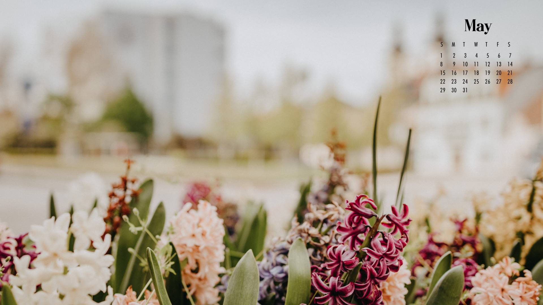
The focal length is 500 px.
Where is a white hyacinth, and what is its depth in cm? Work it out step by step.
Position in the image: (65, 263)
Edge pixels: (19, 303), (104, 228)
Apparent span = √((104 − 19)² + (303 − 228)²) = 113 px
Real span ≈ 10.8 cm
Distance from the camera = focal length × real span ÷ apparent span = 500 × 10.8 ÷ 113 = 47.8 cm
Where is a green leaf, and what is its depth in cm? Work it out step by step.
Position in the image: (129, 235)
Edge pixels: (113, 289), (149, 180)
Apparent span = √((149 − 113)² + (289 − 180)²) = 115 px
Real span ≈ 15.9 cm
Distance from the camera = focal length × real span ÷ apparent span = 500 × 15.9 ÷ 115 = 69.1 cm
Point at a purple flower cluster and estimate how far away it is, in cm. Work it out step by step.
Position in the image: (364, 251)
Edge pixels: (330, 303), (393, 207)
Apparent span = √((393 − 330)² + (303 − 207)²) = 115 px
Real span ≈ 12.6 cm
Distance from the camera = focal length × real span ÷ apparent span = 500 × 12.6 ÷ 115 = 54.8 cm
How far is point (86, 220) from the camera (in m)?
0.49
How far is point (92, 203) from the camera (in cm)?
83.5
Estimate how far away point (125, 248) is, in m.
0.68
